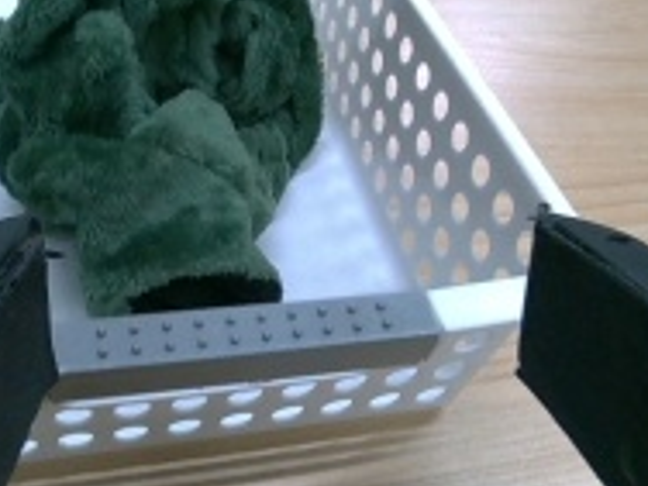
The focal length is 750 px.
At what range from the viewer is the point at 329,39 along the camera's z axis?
306 millimetres

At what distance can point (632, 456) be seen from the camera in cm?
8.7

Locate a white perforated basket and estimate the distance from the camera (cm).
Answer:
[463, 170], 22.2 cm

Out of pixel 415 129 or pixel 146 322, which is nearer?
pixel 146 322

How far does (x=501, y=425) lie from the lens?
0.778ft

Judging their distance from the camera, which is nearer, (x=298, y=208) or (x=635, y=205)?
(x=298, y=208)

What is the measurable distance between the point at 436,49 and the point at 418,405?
106 mm

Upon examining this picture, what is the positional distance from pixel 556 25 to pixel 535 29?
0.043 ft

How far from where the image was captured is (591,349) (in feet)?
0.305

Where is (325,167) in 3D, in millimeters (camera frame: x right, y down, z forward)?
(0, -29, 289)

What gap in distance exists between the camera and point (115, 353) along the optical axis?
0.139m

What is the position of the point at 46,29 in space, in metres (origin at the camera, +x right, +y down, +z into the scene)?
(-0.073, -0.056, 0.187)

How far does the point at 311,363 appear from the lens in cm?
15.6

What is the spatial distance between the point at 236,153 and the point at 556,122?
0.181 m

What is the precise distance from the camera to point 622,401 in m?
0.088

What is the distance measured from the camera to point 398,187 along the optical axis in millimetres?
258

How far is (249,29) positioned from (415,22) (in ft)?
0.181

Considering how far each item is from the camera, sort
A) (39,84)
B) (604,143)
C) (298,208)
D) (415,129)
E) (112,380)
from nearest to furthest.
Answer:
(112,380) → (39,84) → (415,129) → (298,208) → (604,143)

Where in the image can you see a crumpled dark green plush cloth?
(170, 101)
